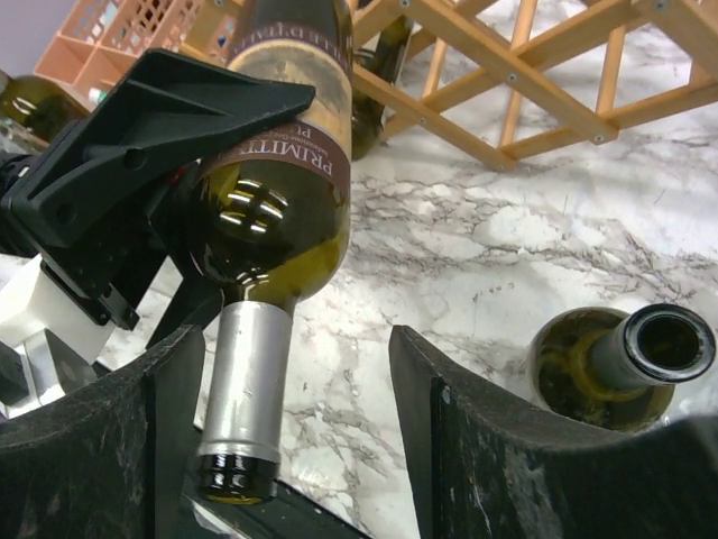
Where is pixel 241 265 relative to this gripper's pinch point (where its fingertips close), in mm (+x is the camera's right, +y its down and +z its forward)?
(-28, -21, 41)

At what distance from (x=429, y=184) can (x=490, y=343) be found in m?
0.18

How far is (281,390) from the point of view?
0.582 feet

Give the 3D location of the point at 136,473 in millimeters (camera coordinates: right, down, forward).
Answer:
(-41, 38, 86)

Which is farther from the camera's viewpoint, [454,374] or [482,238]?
[482,238]

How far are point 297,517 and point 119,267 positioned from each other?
354mm

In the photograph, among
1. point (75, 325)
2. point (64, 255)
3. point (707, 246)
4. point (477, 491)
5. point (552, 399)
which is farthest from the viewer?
point (707, 246)

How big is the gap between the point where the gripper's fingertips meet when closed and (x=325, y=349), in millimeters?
370

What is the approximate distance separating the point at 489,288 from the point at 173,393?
1.393 feet

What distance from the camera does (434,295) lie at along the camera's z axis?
50.6cm

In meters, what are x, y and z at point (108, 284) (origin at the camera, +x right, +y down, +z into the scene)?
(-0.113, 0.007, 0.210)

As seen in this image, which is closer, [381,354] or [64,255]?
[64,255]

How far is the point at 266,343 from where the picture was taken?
0.18 meters

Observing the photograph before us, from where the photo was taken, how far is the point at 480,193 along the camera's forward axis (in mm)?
528

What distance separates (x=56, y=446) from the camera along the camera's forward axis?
0.06m

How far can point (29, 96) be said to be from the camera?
1.415ft

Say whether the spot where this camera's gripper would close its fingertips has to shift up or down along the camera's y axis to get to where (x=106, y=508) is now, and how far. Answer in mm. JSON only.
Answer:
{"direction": "down", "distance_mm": 18}

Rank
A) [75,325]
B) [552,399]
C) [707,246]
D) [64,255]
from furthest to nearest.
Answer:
[707,246] → [552,399] → [75,325] → [64,255]

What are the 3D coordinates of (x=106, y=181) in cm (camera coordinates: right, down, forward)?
(-9.6, -3.3, 17.7)

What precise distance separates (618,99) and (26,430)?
595 mm

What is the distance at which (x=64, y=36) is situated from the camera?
61.7 cm

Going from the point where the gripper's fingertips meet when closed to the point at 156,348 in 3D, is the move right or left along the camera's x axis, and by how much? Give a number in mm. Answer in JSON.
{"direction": "left", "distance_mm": 31}

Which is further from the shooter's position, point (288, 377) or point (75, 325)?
point (288, 377)

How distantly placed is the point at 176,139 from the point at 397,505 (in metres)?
0.40

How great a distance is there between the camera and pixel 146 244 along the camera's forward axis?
0.25m

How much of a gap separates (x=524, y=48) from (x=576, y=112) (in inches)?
3.03

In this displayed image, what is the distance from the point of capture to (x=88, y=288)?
20.0 cm
